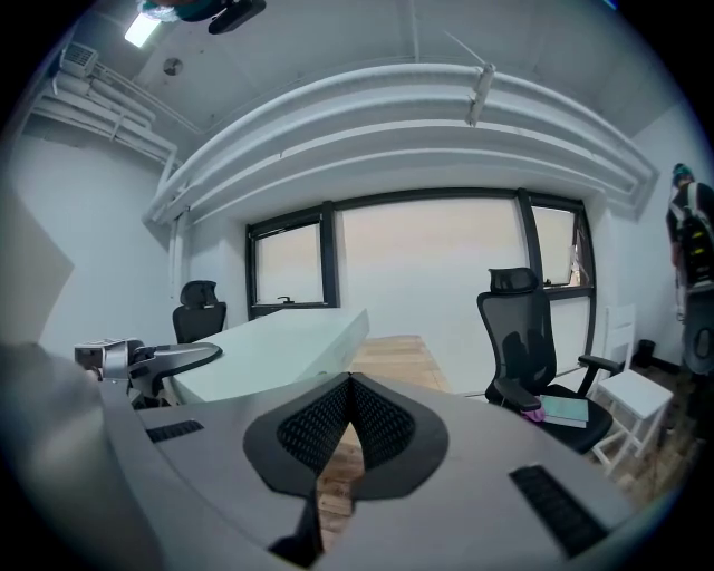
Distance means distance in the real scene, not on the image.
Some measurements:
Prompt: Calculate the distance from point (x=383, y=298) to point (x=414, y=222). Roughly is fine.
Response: roughly 0.7 metres

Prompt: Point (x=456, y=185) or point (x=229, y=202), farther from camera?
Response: point (x=229, y=202)

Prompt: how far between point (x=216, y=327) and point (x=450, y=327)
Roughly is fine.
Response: roughly 1.9 metres

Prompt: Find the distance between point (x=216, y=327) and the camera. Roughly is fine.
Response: roughly 1.1 metres

